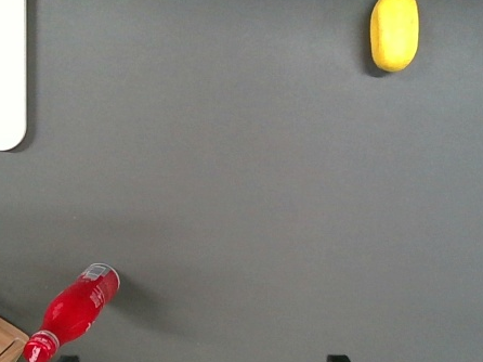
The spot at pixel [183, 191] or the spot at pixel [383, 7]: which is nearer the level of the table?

spot at pixel [183, 191]

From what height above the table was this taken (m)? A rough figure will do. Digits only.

0.53

